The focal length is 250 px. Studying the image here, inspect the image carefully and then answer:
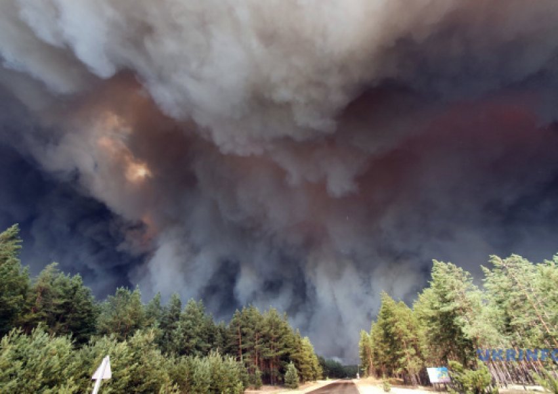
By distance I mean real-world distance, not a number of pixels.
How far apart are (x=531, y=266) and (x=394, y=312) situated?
2479 centimetres

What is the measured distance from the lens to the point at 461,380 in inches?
550

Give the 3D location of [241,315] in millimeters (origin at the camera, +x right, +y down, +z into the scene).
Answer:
(-9533, 29926, 63594)

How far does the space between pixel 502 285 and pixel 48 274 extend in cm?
6180

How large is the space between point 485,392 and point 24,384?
75.2 feet

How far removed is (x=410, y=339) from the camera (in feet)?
178

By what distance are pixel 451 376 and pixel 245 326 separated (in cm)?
5572

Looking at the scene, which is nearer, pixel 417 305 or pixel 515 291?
pixel 515 291

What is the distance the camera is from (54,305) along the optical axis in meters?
36.0

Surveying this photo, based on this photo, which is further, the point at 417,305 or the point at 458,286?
the point at 417,305

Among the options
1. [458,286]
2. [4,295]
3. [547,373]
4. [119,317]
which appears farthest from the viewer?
[119,317]

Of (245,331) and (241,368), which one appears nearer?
(241,368)

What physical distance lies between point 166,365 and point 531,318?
39184 mm

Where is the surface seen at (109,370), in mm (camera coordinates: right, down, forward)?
(-5084, 5202, 7543)

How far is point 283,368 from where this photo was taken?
65562 mm

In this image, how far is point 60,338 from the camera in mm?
14383

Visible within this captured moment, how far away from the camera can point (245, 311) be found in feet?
214

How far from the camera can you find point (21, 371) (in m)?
11.0

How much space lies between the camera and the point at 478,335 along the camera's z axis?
28.1m

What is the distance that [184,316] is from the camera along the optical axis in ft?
178

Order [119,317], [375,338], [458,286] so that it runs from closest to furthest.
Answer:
[458,286]
[119,317]
[375,338]

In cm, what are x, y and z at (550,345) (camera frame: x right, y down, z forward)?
(3158, 1730, 2930)

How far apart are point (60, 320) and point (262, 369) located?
45098 millimetres
